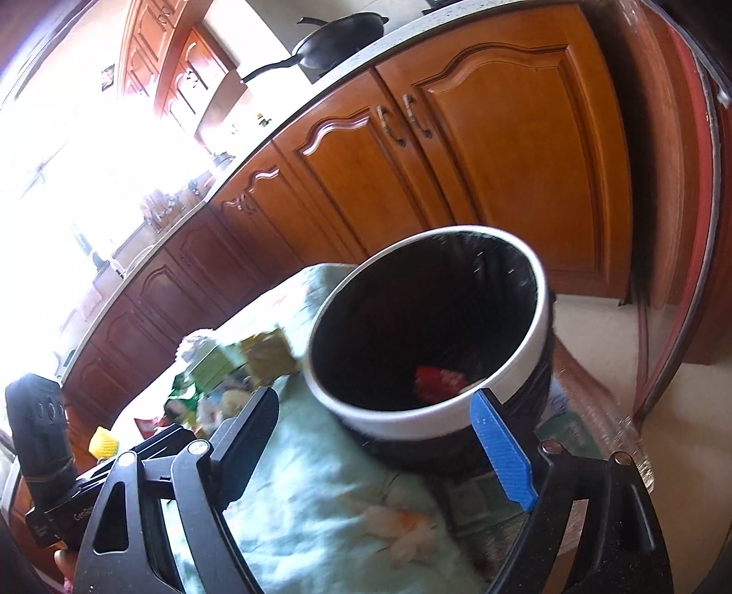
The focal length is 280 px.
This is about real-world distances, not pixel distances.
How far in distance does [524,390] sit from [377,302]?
0.19m

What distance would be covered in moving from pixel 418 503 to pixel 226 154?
1964 mm

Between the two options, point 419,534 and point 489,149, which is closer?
point 419,534

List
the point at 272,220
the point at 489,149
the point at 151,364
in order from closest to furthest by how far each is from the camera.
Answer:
the point at 489,149, the point at 272,220, the point at 151,364

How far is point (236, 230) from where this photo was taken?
145.4cm

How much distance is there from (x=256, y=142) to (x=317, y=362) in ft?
3.06

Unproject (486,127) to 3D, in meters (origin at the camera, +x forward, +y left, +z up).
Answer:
(0.448, -0.237, 0.382)

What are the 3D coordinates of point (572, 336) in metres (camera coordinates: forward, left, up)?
(0.608, -0.536, -0.063)

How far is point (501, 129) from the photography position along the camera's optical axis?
435 millimetres

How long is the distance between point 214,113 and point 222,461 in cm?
200.4

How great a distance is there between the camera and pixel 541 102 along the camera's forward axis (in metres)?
0.34

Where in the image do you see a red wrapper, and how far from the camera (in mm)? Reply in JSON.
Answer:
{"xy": [438, 381], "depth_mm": 298}

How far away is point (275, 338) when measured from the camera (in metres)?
0.23

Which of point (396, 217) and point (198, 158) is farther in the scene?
point (198, 158)

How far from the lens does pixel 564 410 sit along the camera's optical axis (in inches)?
11.74

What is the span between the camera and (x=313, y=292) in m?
0.38

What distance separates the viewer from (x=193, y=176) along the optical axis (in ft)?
5.15

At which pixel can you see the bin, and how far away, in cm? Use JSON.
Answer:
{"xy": [541, 297], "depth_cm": 15.6}

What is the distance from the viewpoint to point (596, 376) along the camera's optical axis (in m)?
0.51
